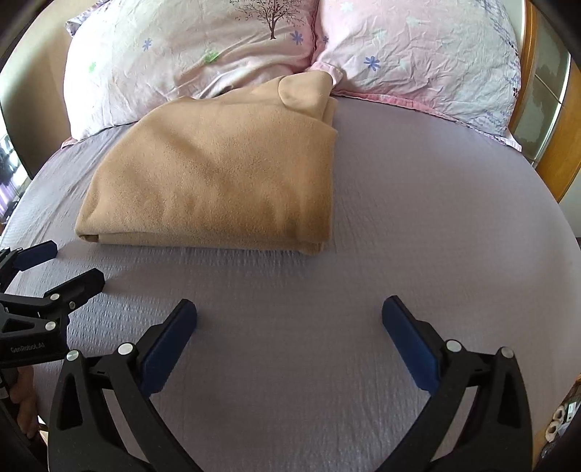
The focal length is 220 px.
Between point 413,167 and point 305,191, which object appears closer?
point 305,191

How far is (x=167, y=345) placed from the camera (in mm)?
68

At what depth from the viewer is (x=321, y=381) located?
0.08m

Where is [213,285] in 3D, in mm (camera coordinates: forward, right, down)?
(112, -43, 28)

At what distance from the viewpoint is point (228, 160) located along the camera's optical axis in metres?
0.11

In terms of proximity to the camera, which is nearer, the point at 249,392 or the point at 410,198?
the point at 249,392

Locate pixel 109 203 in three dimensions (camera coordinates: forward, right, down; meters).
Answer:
(0.094, -0.105, -0.017)

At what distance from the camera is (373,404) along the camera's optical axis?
0.07 meters

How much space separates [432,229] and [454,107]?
1.075 ft

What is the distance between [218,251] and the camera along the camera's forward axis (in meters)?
0.12

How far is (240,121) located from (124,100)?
0.31 m

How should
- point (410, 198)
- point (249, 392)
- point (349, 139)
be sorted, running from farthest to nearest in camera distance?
point (349, 139), point (410, 198), point (249, 392)

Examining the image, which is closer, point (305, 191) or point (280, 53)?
point (305, 191)

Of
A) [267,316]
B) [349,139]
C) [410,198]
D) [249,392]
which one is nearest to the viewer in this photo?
[249,392]

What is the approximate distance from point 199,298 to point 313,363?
2.61 inches

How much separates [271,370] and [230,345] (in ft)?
0.07

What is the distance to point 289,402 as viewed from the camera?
7.7cm

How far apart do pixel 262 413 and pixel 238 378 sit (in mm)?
20

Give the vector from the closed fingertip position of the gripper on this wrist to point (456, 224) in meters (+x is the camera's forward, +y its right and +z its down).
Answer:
(0.015, 0.132, -0.044)

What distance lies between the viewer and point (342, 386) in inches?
3.22

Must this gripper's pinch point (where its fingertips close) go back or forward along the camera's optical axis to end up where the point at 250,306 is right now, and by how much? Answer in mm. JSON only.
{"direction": "back", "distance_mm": 23}

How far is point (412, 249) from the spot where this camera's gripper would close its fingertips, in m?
0.08

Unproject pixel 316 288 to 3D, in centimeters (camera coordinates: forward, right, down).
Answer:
(11.4, 1.2, 2.8)

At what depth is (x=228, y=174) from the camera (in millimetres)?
106

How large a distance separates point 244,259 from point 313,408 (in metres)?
0.09

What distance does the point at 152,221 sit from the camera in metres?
0.10

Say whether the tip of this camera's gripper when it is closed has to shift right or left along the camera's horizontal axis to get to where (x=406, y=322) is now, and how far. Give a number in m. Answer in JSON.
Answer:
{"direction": "right", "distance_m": 0.046}
